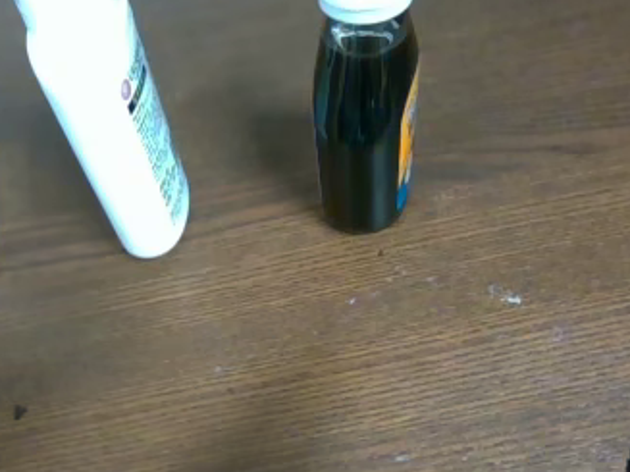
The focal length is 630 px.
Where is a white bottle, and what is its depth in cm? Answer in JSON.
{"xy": [83, 45], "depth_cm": 18.3}
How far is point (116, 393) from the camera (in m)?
0.22
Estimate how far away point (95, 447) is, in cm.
21.2
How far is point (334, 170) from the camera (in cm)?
22.6
